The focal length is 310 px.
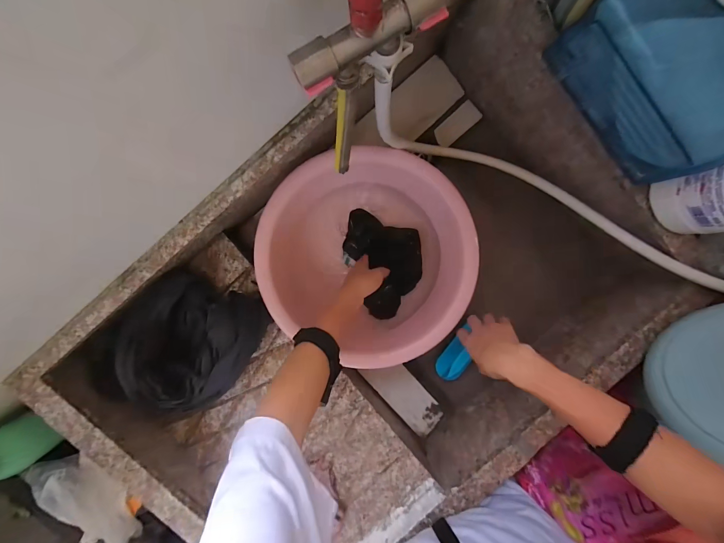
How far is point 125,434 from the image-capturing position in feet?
1.489

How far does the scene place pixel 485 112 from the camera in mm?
580

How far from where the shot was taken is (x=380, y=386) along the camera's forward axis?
0.631 m

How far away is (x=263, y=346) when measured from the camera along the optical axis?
1.704ft

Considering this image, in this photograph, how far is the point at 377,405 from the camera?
0.594 metres

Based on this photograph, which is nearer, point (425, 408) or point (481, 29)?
point (481, 29)

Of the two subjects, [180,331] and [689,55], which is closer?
[689,55]

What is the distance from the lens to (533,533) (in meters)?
0.400

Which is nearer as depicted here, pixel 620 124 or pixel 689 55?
pixel 689 55

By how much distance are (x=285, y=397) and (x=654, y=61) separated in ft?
1.703

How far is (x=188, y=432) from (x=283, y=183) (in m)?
0.433

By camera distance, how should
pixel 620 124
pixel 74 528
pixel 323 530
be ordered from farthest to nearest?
pixel 74 528, pixel 620 124, pixel 323 530

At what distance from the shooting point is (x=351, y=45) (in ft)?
0.730

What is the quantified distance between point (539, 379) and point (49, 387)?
613mm

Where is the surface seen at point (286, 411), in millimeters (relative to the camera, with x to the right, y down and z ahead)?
(-73, 136, 304)

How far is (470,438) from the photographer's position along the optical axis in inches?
21.75

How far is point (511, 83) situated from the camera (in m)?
0.493

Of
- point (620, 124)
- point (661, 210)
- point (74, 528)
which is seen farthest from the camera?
point (74, 528)

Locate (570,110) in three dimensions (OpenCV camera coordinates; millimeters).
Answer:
(287, -222, 431)

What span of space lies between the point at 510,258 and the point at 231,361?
561 millimetres

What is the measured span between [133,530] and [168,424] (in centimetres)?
19.6

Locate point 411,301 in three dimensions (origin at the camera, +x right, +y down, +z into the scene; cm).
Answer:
(9.4, 5.5, 58.8)

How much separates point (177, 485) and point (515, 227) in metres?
0.726
